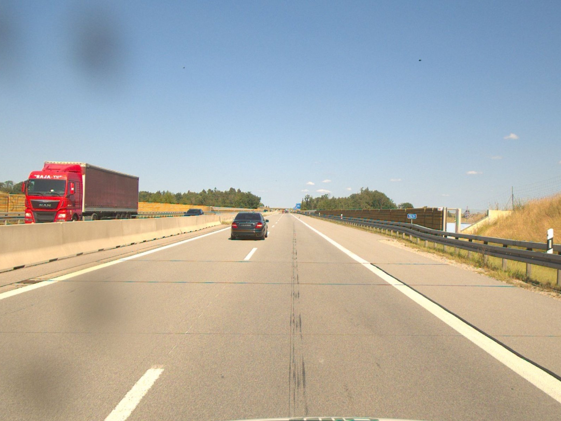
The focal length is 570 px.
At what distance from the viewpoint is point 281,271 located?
14211mm

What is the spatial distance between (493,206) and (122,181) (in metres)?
27.4

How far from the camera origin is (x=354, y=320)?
7854mm

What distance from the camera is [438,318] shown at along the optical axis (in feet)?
26.3

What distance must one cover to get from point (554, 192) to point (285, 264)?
21576 mm

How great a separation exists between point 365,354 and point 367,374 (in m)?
0.65

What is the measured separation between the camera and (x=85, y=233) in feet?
61.0

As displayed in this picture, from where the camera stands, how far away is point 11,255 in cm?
1361

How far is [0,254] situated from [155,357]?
8.95m

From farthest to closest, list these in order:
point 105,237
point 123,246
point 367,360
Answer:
point 123,246, point 105,237, point 367,360

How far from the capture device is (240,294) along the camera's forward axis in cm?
1013

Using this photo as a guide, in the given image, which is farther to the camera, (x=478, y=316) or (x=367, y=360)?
(x=478, y=316)

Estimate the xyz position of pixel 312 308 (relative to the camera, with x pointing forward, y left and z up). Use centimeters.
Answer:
(886, -50, -146)

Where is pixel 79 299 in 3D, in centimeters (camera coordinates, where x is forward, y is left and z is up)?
(955, 334, -140)

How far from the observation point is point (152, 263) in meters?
15.9

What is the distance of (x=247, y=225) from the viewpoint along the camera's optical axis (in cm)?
2702

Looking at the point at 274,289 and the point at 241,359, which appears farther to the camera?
the point at 274,289

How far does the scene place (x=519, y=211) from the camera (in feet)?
103

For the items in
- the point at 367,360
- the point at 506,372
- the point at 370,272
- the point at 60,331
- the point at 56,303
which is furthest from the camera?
the point at 370,272

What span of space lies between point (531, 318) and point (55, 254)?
1264 centimetres

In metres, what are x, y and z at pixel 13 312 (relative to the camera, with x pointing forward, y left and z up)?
(8.34, 3.85, -1.39)

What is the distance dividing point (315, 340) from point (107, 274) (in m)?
8.03

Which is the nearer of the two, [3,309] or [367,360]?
[367,360]
